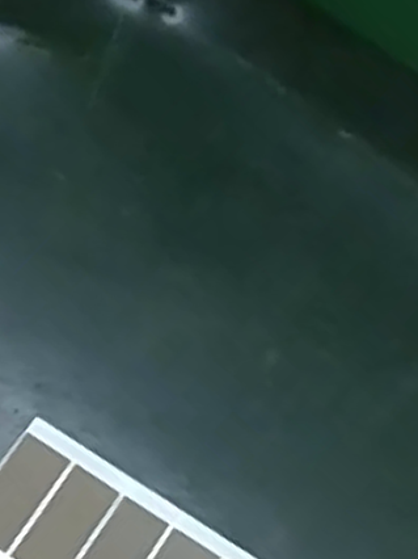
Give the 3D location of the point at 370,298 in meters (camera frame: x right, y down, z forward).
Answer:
(0.064, 0.008, 0.379)

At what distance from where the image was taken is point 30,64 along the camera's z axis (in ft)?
1.374

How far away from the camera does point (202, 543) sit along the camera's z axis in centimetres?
34.0

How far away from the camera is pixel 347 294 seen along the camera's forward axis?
380 millimetres

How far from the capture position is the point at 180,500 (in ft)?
1.142

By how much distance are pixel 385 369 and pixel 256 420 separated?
0.177 ft

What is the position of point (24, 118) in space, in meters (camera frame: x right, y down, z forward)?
(-0.077, -0.067, 0.412)

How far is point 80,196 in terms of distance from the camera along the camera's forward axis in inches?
15.78

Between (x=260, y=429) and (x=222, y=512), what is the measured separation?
0.114ft

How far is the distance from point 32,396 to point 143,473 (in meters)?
0.052

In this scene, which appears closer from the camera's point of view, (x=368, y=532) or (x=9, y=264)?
(x=368, y=532)

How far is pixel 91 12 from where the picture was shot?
0.424 m

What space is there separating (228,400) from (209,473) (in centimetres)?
2.9

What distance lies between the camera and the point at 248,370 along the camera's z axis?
368mm

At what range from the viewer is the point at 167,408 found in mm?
364

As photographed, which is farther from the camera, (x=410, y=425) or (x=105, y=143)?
(x=105, y=143)

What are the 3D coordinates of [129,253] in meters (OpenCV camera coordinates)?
(-0.032, -0.010, 0.390)

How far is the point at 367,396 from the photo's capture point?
0.361 meters

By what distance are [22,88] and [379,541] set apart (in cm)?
23.6

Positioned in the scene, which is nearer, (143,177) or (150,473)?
(150,473)

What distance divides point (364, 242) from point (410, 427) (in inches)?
3.12
